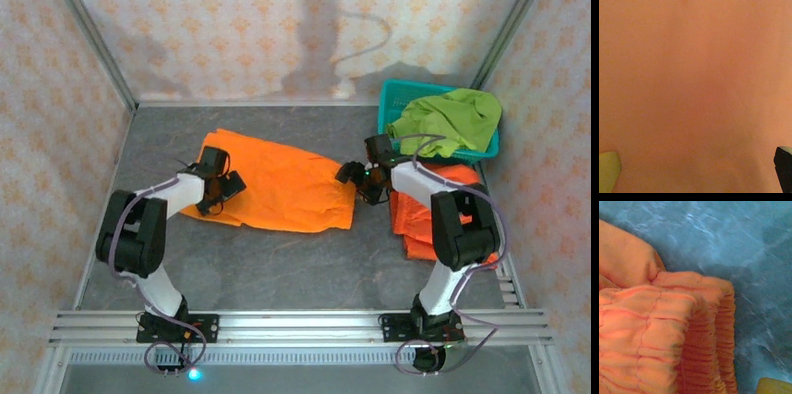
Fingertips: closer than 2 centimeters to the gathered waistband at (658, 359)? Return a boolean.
false
